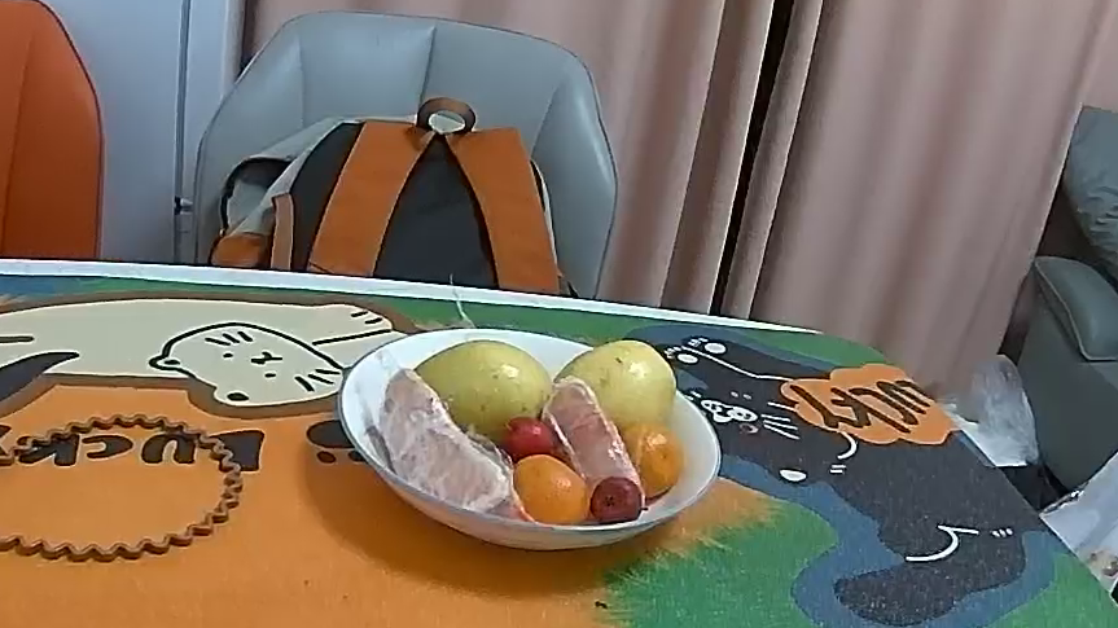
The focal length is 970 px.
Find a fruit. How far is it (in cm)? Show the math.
Pixel: (486, 380)
Edge pixels: (460, 343), (517, 417)
Apparent size = √((517 − 460)² + (417 − 343)²) = 93 px
True size ≈ 5.1 cm
Distance from the camera = focal length × true size ÷ apparent size = 970 × 5.1 ÷ 93 = 53.2 cm
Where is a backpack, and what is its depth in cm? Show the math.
Pixel: (356, 198)
Edge pixels: (231, 173), (547, 199)
Apparent size = √((547 − 231)² + (199 − 173)²) = 317 px
True size ≈ 34.4 cm
Distance from the camera = focal length × true size ÷ apparent size = 970 × 34.4 ÷ 317 = 105.3 cm
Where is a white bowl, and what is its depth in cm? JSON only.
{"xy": [363, 386], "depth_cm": 53.2}
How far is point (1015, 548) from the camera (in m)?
0.542
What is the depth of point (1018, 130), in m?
1.874
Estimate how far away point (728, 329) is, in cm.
77.7
